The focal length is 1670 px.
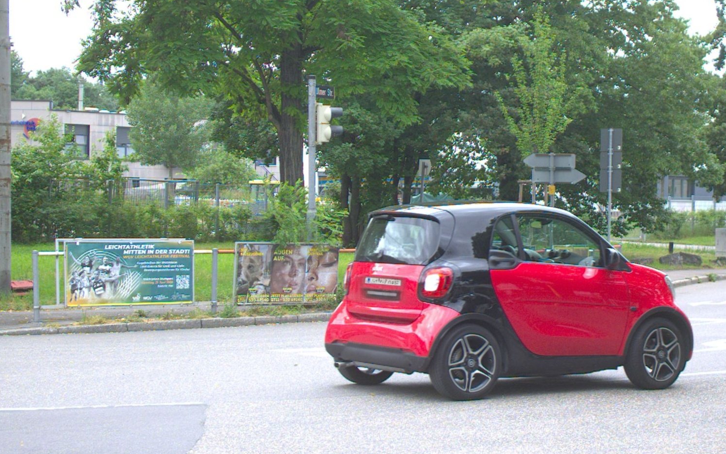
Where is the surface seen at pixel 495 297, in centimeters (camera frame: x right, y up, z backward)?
(101, -53, -1271)

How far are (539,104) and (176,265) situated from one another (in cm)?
2615

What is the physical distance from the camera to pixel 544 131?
4308cm

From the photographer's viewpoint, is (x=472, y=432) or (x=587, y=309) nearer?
(x=472, y=432)

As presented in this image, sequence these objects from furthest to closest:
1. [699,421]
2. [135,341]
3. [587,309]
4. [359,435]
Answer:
[135,341]
[587,309]
[699,421]
[359,435]

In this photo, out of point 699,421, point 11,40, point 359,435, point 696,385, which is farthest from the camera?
point 11,40

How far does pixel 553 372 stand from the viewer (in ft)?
42.9

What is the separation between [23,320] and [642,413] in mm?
12473

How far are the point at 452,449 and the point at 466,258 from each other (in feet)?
8.81

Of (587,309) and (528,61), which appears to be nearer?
(587,309)

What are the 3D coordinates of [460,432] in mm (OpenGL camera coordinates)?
(646, -1349, -11044)

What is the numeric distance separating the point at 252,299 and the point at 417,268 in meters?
11.8

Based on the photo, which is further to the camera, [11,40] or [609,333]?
[11,40]

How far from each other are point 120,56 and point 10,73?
5.50 metres

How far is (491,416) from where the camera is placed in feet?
39.1

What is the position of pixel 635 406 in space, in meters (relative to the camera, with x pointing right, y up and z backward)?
(2.05, -1.35, -12.63)

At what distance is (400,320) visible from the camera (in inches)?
489

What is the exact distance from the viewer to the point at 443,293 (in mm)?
12553

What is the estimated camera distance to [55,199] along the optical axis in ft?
155

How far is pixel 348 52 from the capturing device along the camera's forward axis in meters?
29.8

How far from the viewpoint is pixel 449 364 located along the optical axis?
12.7 meters

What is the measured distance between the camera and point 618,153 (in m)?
44.7

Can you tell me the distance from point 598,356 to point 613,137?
40.9m
